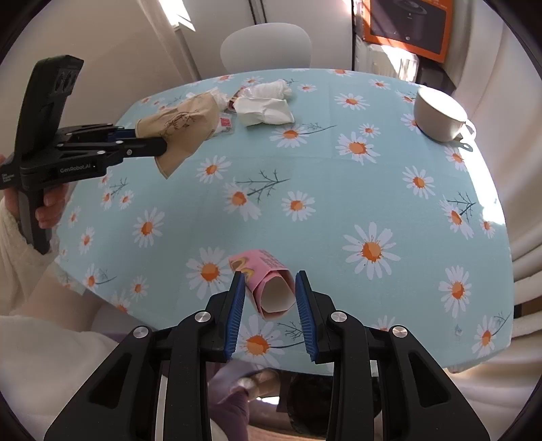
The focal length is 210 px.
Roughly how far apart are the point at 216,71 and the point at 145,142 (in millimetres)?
1355

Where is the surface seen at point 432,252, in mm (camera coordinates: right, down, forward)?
(198, 31, 189)

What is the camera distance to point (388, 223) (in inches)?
8.49

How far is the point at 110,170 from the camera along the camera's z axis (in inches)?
14.98

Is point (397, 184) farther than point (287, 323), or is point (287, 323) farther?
point (397, 184)

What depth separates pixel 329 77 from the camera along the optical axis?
375 mm

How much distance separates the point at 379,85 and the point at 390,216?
348 millimetres

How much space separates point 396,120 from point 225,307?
0.391 m

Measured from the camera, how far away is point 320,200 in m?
0.245

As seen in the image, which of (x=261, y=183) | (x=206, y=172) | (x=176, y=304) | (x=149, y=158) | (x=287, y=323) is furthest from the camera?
(x=149, y=158)

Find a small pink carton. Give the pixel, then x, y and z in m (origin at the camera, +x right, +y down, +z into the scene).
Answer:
(268, 284), at (0.001, 0.037, 0.128)

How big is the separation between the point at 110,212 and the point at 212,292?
10.82 inches

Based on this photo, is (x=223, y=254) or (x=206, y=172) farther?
(x=206, y=172)

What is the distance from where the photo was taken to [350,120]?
298 mm

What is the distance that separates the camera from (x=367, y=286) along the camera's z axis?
193mm

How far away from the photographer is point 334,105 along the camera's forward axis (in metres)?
0.322

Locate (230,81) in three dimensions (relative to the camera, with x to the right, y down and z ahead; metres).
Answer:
(-0.092, -0.374, 0.439)

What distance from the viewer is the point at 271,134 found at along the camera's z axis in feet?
1.019
